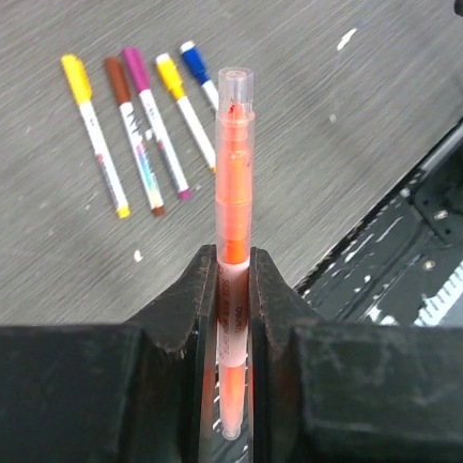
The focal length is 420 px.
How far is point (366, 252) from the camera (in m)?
0.42
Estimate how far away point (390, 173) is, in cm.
43.9
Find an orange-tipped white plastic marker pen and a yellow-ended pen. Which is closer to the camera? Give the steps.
Orange-tipped white plastic marker pen: at (236, 82), depth ≈ 9.7 cm
Yellow-ended pen: at (72, 64), depth ≈ 34.3 cm
Comparison: 9.7 < 34.3
Closer to the camera: orange-tipped white plastic marker pen
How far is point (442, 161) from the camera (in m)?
0.46
